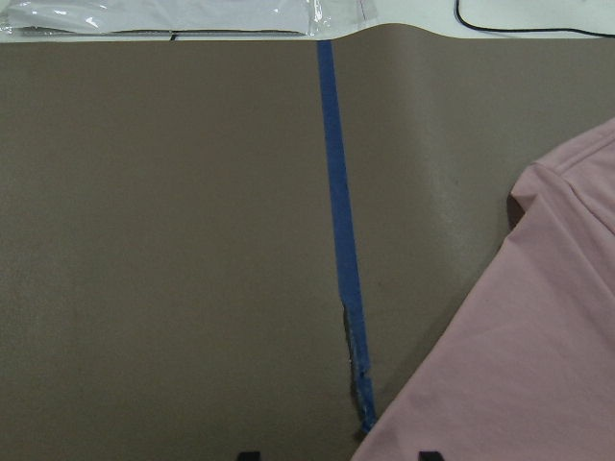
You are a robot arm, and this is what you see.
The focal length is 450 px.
- Camera distance of pixel (185,172) in cm? Leave out the unit.
= 24.6
- How far apart, point to point, are pixel (496,442) and pixel (44,199) in cm? Leave out the unit.
= 24.1
- Is the separation between pixel (44,199) and the camera under 50 cm? True or false?
= true
